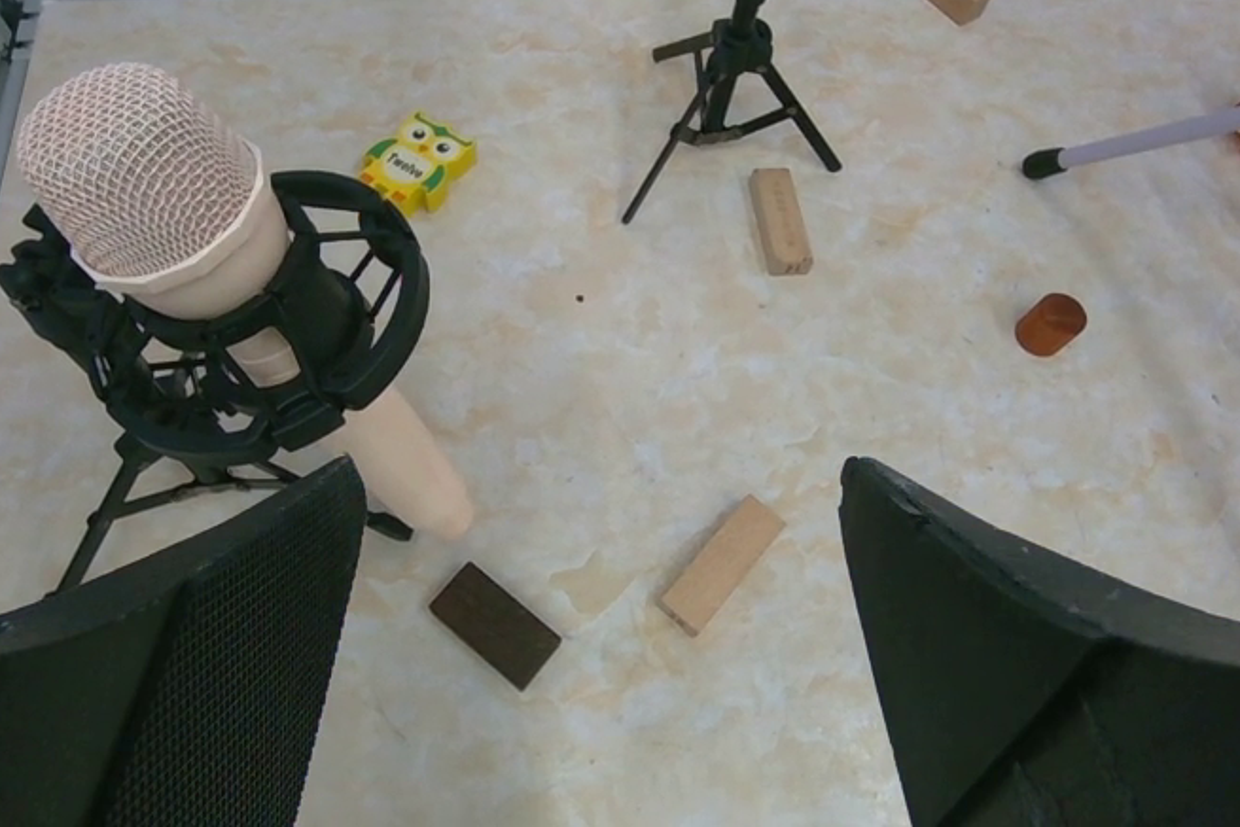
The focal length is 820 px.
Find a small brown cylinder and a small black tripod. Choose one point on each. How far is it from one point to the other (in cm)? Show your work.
Small brown cylinder: pixel (1053, 320), depth ~ 48.0 cm
Small black tripod: pixel (741, 50), depth ~ 47.5 cm
Difference in the image plane ~ 24.3 cm
Depth difference = 48.0 - 47.5 = 0.5 cm
Distance = sqrt(difference in the image plane**2 + depth difference**2) = sqrt(24.3**2 + 0.5**2) = 24.3 cm
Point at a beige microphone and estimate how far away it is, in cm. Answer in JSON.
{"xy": [150, 182], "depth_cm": 17.6}
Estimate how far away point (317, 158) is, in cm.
52.8
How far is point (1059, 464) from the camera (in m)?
0.469
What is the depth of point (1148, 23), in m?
0.668
